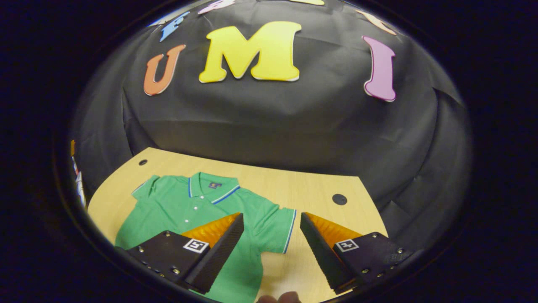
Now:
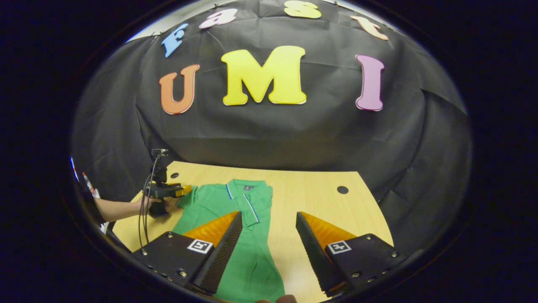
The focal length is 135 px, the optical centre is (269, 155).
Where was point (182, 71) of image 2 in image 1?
[169, 52]
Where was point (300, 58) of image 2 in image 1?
[294, 32]
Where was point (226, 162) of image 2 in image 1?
[199, 151]
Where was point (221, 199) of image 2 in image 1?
[178, 195]
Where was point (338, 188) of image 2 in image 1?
[334, 195]
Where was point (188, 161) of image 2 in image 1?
[161, 148]
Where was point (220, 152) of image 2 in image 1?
[192, 140]
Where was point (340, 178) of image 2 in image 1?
[337, 183]
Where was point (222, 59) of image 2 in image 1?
[208, 36]
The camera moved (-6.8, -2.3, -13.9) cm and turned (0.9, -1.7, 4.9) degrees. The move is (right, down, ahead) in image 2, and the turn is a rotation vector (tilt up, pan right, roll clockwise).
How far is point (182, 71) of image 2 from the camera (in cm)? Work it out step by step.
In image 1: (169, 52)
Lens distortion: too large to triangulate
Depth: about 44.4 cm
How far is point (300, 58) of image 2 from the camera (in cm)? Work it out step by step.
In image 1: (294, 32)
Lens distortion: too large to triangulate
Depth: about 39.8 cm
